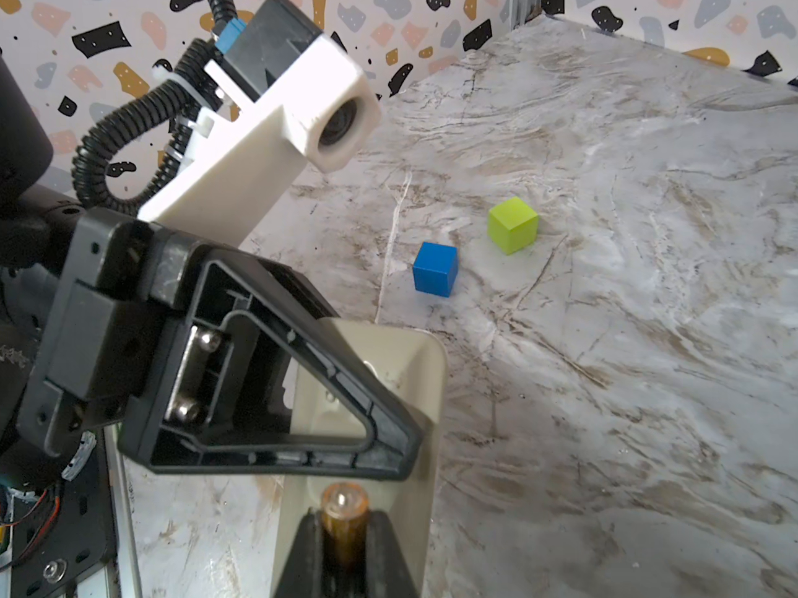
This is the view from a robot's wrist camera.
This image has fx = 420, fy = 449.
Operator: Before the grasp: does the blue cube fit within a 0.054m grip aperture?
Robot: Yep
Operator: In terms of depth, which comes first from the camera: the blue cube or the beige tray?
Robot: The beige tray
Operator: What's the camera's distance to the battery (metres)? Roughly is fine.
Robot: Approx. 0.09m
